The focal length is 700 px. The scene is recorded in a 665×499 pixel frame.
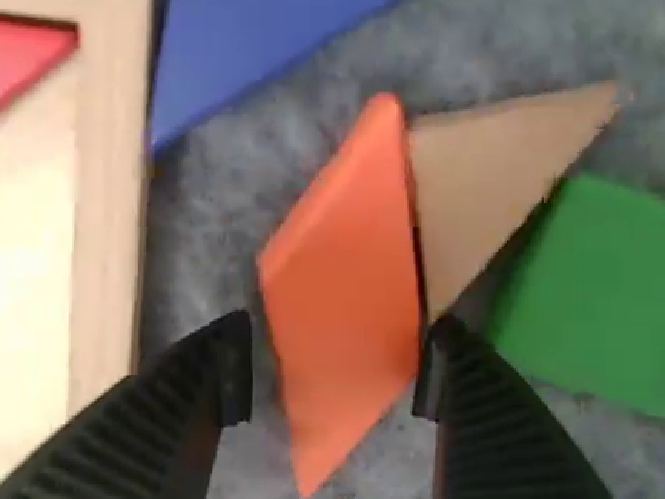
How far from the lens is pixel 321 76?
0.355 feet

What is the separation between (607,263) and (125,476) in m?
0.079

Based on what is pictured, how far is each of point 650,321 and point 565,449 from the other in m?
0.034

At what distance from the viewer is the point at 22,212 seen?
4.29 inches

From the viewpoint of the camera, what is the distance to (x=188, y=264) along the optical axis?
118mm

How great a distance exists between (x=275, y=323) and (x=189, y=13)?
0.051 meters

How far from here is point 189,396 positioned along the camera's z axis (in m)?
0.101

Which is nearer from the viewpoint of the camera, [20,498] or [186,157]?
[20,498]

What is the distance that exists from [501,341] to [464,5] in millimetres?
54

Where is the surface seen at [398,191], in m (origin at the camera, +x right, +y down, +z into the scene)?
(0.010, -0.009, 0.107)

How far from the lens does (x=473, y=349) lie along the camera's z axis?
11.5cm

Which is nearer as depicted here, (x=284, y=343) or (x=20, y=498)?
(x=20, y=498)

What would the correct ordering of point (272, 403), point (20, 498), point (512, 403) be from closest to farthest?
point (20, 498), point (512, 403), point (272, 403)

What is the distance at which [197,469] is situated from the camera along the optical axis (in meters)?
0.102

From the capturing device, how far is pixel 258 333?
12.4 cm

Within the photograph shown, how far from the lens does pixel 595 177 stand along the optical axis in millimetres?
110

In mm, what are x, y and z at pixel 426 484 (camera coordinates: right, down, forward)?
(18, 45, 139)

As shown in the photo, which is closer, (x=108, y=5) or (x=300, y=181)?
(x=108, y=5)

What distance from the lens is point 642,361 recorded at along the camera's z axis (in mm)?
121

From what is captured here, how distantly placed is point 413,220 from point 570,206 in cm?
2.4

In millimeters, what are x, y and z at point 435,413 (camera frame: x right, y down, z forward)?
(16, 26, 112)

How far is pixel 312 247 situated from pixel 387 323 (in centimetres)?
1.8

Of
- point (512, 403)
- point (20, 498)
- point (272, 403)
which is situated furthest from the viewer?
point (272, 403)
